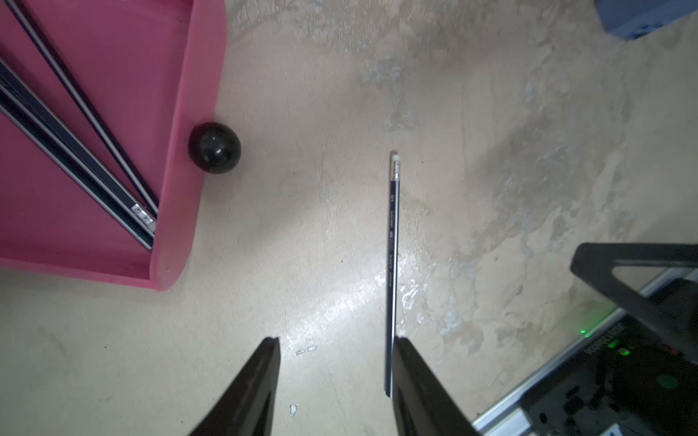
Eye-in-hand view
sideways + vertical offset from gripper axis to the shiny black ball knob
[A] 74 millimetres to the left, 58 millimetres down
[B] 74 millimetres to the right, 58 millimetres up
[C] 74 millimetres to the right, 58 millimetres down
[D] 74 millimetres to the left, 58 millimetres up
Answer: D
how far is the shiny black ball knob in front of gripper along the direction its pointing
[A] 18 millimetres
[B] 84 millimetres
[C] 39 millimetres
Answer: B
